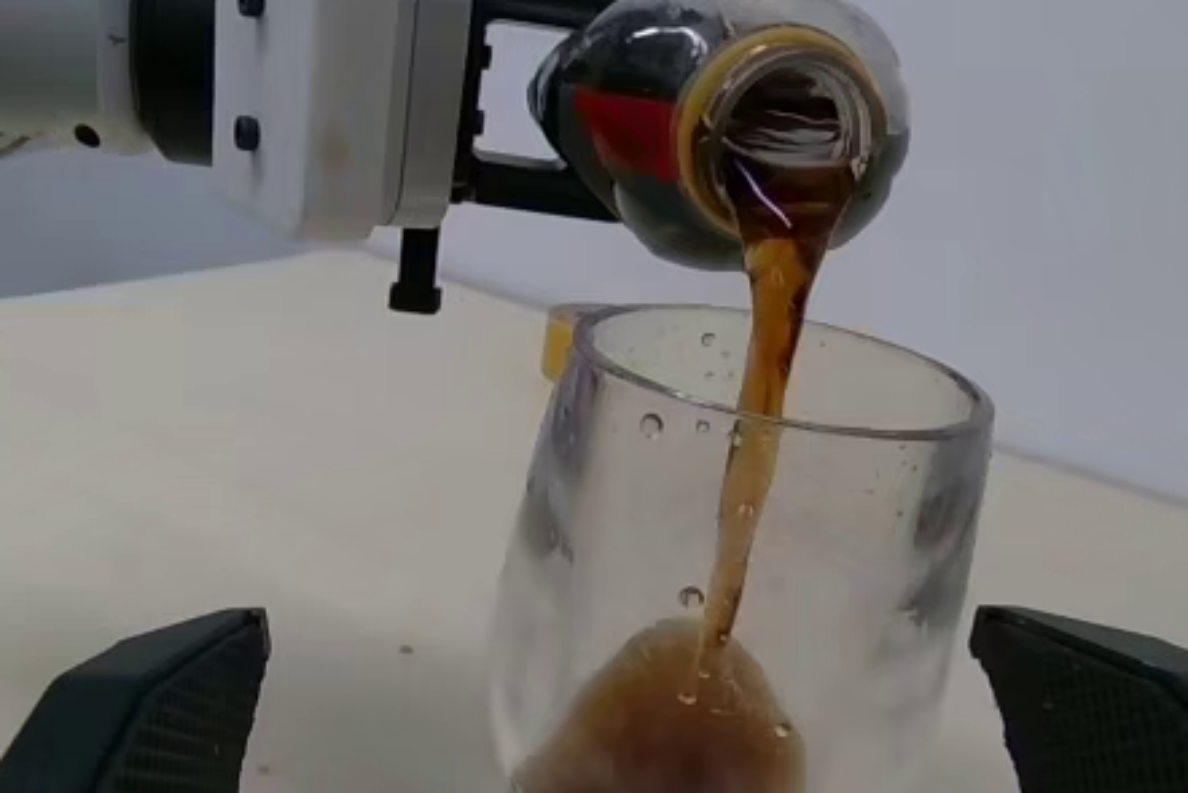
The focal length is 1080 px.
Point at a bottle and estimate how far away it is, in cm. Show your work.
Location: (702, 57)
Edge pixels: (620, 220), (848, 7)
Apparent span = √((848 − 620)² + (220 − 7)²) = 312 px
True span ≈ 4.4 cm
Distance from the camera = focal length × true span / apparent span = 1080 × 4.4 / 312 = 15.2 cm
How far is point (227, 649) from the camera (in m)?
0.090
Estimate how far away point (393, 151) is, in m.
0.181
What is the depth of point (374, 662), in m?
0.345
